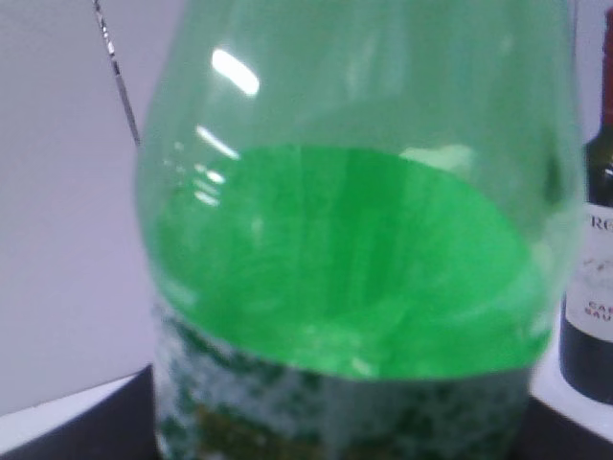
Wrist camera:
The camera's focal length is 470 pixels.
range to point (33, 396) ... 0.336 m.
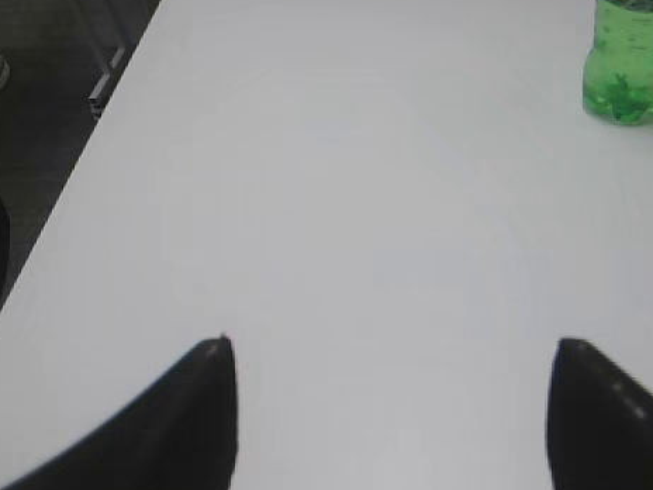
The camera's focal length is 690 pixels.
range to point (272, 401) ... 0.345 m.
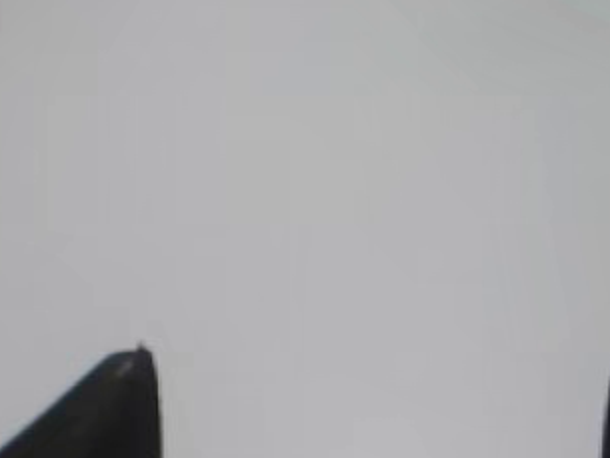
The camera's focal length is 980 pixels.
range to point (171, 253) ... 0.401 m.
